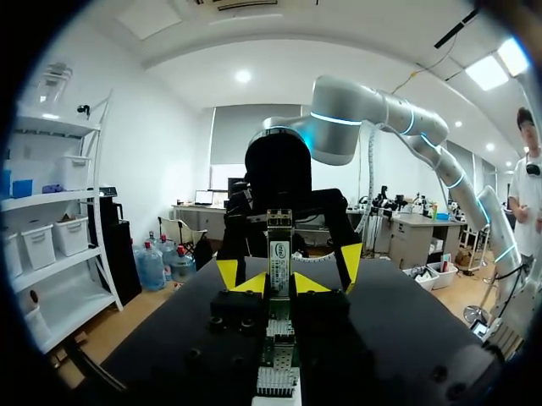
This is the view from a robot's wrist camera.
The range from the camera to pixel <240, 161> is 3.00 m.
The nearer to the camera, of pixel <396, 181> and the optical module at <279, 246>, is the optical module at <279, 246>.
The depth of pixel <201, 85> is 2.02 m.
The camera is separated from pixel <201, 150> by 3.04 m.
In the comparison between pixel <165, 126> and pixel <323, 62>, the closer to the camera is pixel <323, 62>.
Along the camera's viewing axis, pixel <226, 144> is 2.99 m out.
